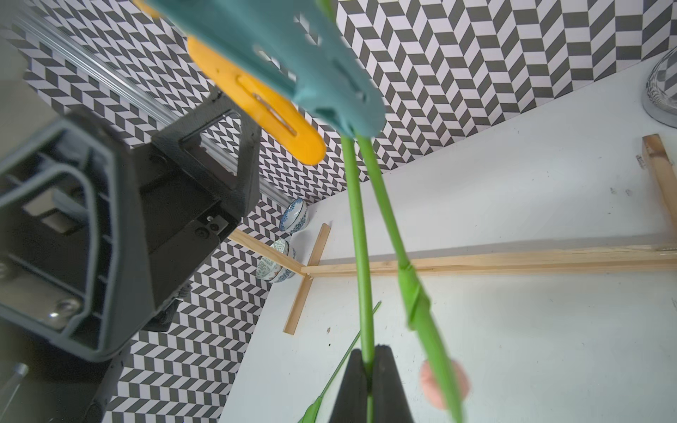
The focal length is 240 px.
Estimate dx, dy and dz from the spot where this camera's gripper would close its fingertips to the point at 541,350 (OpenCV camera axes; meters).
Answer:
(0.193, 0.075, 0.151)

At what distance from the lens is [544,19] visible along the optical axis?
0.310m

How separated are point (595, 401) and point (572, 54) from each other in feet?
1.308

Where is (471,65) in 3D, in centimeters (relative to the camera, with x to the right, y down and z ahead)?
(18.3, -23.3, 37.5)

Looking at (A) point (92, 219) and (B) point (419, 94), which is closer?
(A) point (92, 219)

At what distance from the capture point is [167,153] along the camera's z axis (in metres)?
0.146

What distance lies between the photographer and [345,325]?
43.0 cm

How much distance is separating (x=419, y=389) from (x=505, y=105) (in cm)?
44.0

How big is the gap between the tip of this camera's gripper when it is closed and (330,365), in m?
0.367

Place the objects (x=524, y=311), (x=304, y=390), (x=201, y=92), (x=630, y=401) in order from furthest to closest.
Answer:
1. (x=201, y=92)
2. (x=304, y=390)
3. (x=524, y=311)
4. (x=630, y=401)

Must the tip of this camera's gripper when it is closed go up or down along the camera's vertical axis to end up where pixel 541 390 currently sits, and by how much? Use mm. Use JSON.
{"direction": "down", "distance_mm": 105}

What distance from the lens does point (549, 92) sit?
0.373 m

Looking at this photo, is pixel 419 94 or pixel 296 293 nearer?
pixel 419 94

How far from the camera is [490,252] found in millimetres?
328

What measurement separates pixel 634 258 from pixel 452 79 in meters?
0.329

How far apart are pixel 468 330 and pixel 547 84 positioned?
0.369 m

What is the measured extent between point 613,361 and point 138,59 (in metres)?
0.897

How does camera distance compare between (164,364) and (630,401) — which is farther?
(164,364)

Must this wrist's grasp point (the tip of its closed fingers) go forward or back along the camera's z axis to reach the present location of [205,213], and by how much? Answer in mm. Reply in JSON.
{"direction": "forward", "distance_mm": 59}

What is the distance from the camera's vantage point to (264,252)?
1.660ft

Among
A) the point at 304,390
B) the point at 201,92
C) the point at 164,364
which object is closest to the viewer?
the point at 304,390

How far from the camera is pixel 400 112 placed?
1.553 ft

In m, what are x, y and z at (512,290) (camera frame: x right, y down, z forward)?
(0.191, 0.079, 0.289)

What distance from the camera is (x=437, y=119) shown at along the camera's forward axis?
464 millimetres

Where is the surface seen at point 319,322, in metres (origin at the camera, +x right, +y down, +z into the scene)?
(-0.073, 0.190, 0.478)

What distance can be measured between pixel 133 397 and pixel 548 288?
0.864m

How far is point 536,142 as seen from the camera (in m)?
0.358
